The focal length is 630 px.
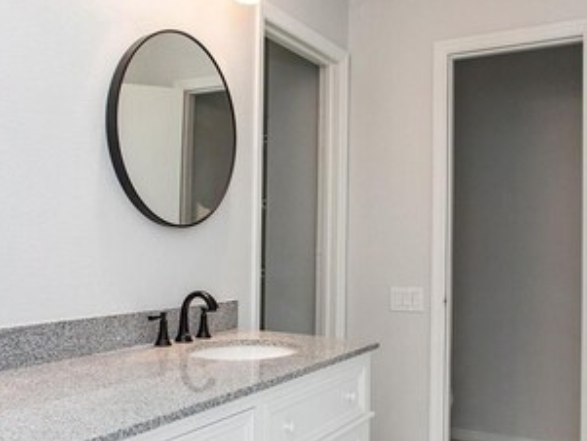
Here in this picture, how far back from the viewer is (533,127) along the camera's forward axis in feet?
12.6

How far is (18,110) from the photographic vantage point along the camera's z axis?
1.52m

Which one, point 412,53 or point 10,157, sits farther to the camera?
point 412,53

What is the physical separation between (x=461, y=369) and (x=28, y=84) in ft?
10.6

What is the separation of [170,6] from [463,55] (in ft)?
5.14

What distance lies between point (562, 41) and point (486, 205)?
1.30 m

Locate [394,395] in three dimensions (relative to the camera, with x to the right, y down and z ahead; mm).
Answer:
(490, 857, 3071)

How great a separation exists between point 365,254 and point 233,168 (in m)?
1.10

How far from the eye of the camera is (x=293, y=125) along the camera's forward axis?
3.42m

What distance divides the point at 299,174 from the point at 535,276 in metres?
1.58

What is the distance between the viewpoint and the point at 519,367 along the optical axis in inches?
150

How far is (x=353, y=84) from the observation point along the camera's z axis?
3.27m

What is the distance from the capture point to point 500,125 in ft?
12.9

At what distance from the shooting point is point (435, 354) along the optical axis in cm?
299

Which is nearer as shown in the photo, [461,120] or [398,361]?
[398,361]

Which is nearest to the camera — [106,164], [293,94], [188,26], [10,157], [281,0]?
[10,157]

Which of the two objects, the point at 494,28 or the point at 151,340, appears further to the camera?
the point at 494,28

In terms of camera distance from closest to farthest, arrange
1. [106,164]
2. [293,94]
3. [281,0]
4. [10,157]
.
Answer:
[10,157], [106,164], [281,0], [293,94]

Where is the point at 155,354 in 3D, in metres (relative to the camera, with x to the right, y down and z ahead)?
(-0.39, 0.38, 1.74)

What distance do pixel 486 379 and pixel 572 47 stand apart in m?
2.01

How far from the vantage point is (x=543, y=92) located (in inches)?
150

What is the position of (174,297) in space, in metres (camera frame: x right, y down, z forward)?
(-0.39, 0.25, 2.04)

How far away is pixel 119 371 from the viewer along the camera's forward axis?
1476 millimetres
